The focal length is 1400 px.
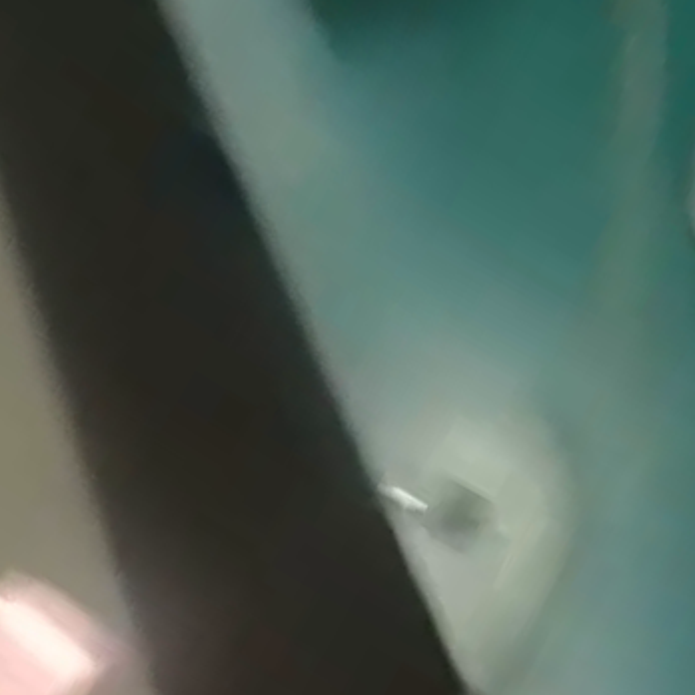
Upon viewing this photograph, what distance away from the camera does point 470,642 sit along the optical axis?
0.717m

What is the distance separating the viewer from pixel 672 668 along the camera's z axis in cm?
71.1

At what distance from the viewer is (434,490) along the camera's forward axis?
0.746m

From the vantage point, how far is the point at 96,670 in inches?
21.24

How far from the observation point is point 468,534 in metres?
0.735

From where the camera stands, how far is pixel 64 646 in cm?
53.6

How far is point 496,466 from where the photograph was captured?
752 mm

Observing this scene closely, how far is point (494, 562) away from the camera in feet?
2.398

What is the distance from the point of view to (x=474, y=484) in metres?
0.744
